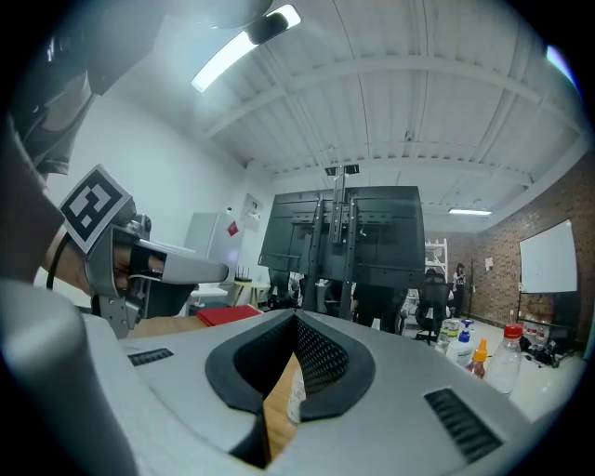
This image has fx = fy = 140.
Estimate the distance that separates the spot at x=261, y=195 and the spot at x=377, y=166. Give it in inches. That's roughly 91.0in.
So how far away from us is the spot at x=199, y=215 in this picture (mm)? Around 1667mm.
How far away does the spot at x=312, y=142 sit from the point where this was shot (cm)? 210.7cm from the camera.
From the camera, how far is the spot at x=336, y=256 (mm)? Close to 912mm.
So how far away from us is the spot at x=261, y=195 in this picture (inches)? 111.9in or so.
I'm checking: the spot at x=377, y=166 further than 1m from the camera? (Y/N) Y
